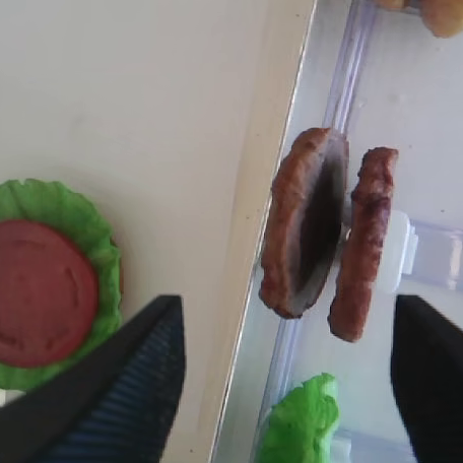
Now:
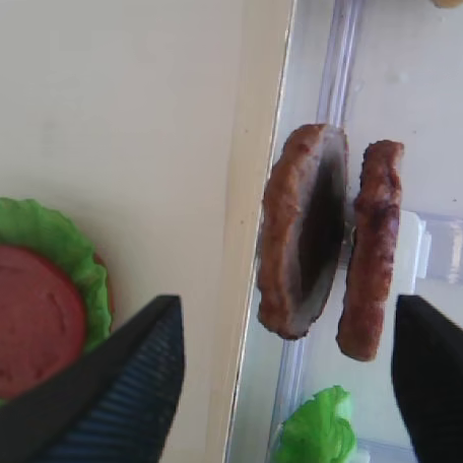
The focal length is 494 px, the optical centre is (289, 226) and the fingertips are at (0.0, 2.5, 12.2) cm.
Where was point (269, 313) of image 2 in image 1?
[270, 290]
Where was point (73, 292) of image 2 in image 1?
[89, 269]
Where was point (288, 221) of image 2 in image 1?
[293, 206]
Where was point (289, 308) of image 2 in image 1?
[288, 286]
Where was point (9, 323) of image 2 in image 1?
[26, 294]
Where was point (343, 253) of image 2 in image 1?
[338, 253]
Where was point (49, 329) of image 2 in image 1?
[63, 302]
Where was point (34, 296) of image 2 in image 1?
[52, 270]
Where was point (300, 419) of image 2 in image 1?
[288, 404]
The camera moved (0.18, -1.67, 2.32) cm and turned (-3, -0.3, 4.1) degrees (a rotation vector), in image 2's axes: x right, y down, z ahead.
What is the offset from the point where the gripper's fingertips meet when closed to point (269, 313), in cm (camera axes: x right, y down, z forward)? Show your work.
In image 1: (270, 290)
Lens distortion: small
Without the rotation = (270, 290) rotated by (3, 0.3, -4.1) degrees = (276, 265)
Disparity in y = 265 - 313 = -48 px
Pixels from centre = 265 - 226 = 39 px
Depth = (focal length × move down - pixels from centre × move ahead) / disparity = (494 × (-1.67) - 39 × 2.32) / (-48) = (-824.98 - 90.48) / (-48) = -915.46 / (-48) = 19.1 cm
Right of the camera = (x - centre x) × depth / focal length = (269 - 289) × 19.1 / 494 = -0.8 cm
Down from the camera = (y - centre y) × depth / focal length = (313 - 226) × 19.1 / 494 = 3.4 cm
Offset = (right, down, depth) - fingertips = (-0.8, 3.4, 19.1) - (0.0, 2.5, 12.2) = (-0.8, 0.9, 6.9) cm
Is that point where the fingertips would close? no
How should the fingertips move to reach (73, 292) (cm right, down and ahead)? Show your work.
In image 1: (89, 269)
Lens distortion: small
Without the rotation = (89, 269) rotated by (3, 0.3, -4.1) degrees = (95, 257)
Disparity in y = 257 - 292 = -35 px
Pixels from centre = 257 - 226 = 31 px
Depth = (focal length × move down - pixels from centre × move ahead) / disparity = (494 × (-1.67) - 31 × 2.32) / (-35) = (-824.98 - 71.92) / (-35) = -896.9 / (-35) = 25.6 cm
Right of the camera = (x - centre x) × depth / focal length = (73 - 289) × 25.6 / 494 = -11.2 cm
Down from the camera = (y - centre y) × depth / focal length = (292 - 226) × 25.6 / 494 = 3.4 cm
Offset = (right, down, depth) - fingertips = (-11.2, 3.4, 25.6) - (0.0, 2.5, 12.2) = (-11.2, 0.9, 13.4) cm
Is that point where the fingertips would close? no
